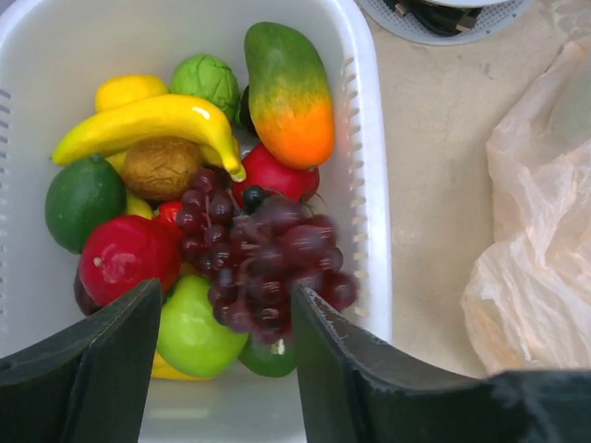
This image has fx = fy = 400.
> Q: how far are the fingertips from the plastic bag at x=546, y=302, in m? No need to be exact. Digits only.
0.22
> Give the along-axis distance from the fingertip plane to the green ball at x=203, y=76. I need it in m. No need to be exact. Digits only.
0.25
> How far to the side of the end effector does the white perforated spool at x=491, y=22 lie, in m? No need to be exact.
right by 0.26
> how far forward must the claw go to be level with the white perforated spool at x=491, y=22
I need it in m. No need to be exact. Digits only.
0.33
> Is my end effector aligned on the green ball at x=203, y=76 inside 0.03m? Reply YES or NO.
NO
